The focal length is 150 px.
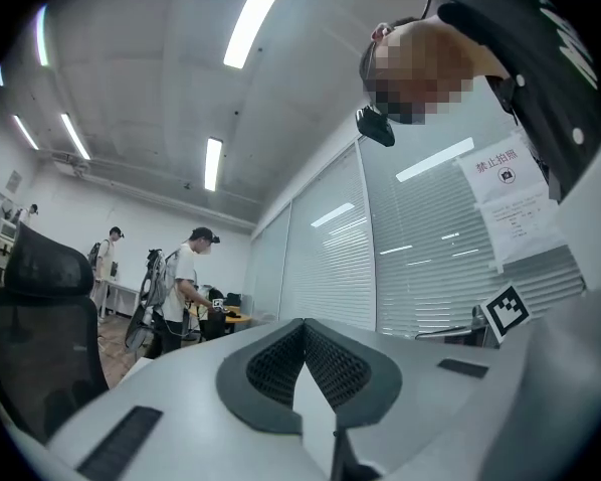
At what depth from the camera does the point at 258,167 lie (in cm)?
300.2

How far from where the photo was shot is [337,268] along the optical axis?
3.146 ft

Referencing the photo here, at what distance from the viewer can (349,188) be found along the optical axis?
1047mm

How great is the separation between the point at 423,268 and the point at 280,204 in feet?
6.888

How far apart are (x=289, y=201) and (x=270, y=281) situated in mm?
1110

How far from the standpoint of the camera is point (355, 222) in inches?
36.17

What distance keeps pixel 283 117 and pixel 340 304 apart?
258.3 centimetres

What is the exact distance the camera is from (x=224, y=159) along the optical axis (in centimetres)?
281.0

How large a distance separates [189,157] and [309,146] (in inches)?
107.28

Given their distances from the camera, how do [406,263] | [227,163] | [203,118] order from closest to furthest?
[406,263] < [203,118] < [227,163]

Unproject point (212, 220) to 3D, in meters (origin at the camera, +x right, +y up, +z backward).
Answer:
(-2.342, 0.529, -3.722)

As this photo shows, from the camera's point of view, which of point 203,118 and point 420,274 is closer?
point 420,274

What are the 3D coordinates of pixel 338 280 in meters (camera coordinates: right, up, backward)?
(0.238, -0.252, -0.923)

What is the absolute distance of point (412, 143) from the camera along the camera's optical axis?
647 millimetres

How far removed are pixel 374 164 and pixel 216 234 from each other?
392.7 cm

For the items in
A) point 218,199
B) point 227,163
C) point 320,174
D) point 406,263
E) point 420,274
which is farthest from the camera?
point 218,199

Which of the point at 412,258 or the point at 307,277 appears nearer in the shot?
the point at 412,258

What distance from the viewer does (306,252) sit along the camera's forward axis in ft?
4.484

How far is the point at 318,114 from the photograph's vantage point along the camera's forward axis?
185.7 cm

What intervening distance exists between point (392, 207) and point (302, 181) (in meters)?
1.342

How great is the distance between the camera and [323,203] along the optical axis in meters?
1.309

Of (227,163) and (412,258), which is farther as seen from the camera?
(227,163)

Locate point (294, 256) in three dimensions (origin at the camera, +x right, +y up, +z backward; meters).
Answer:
(-0.057, -0.159, -1.539)
